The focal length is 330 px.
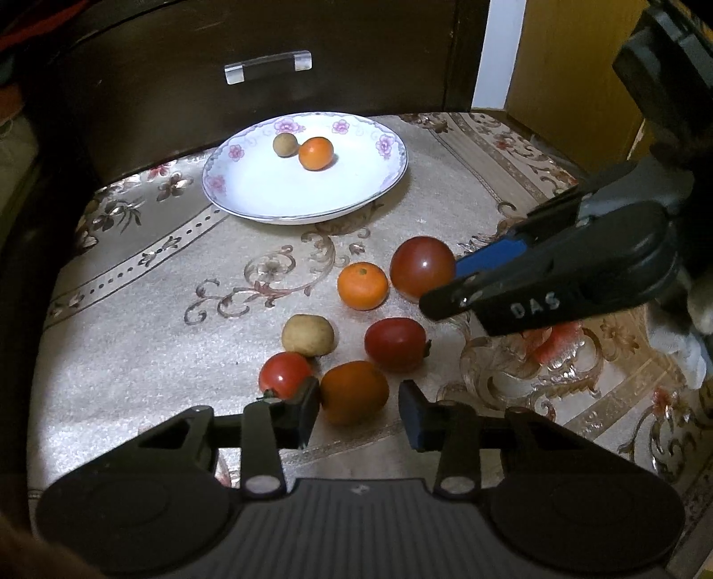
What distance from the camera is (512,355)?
0.630ft

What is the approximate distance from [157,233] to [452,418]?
28.2 cm

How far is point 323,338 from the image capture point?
18.3 cm

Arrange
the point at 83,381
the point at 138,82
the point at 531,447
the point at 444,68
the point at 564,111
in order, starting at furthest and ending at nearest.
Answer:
the point at 564,111, the point at 444,68, the point at 138,82, the point at 83,381, the point at 531,447

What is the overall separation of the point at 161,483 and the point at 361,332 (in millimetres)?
157

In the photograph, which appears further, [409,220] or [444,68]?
[444,68]

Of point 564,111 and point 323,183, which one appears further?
point 564,111

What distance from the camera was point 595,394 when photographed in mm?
172

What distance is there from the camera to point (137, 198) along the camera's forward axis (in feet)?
0.924

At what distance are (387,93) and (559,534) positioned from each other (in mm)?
423

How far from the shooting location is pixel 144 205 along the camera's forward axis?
277 mm

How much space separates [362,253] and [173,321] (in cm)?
14.4

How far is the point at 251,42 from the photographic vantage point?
9.45 inches

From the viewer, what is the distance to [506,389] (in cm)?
17.9

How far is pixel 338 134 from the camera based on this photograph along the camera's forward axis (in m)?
0.311

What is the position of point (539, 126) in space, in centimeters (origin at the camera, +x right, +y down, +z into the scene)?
(49.6, -50.3, 71.1)

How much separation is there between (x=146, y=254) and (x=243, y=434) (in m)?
0.232

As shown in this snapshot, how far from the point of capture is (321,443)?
163 millimetres

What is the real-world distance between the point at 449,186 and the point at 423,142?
8.4cm

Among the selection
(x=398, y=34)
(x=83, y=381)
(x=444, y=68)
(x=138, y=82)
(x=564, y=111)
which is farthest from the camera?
(x=564, y=111)

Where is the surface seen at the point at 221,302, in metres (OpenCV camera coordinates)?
(-0.093, -0.005, 0.213)

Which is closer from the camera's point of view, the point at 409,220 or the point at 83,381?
the point at 83,381

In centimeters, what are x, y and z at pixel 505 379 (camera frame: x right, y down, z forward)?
(8.8, 4.2, 18.3)
